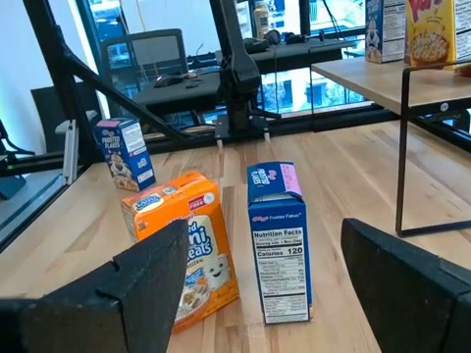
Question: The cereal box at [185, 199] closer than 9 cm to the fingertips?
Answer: No.

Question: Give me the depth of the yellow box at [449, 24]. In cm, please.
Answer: 30.6

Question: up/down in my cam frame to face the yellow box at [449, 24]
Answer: up

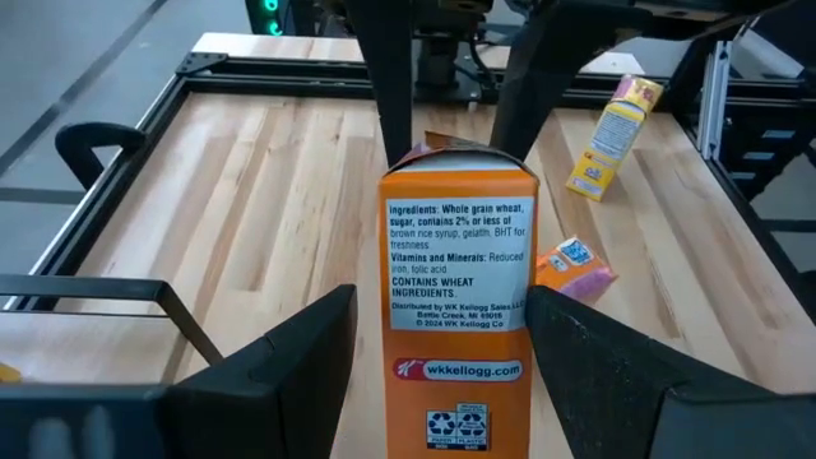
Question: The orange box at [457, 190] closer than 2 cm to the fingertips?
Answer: No.

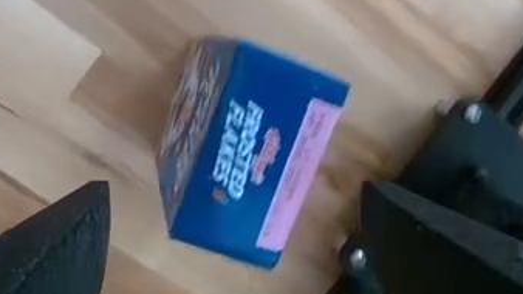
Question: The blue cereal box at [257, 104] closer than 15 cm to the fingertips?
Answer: Yes.

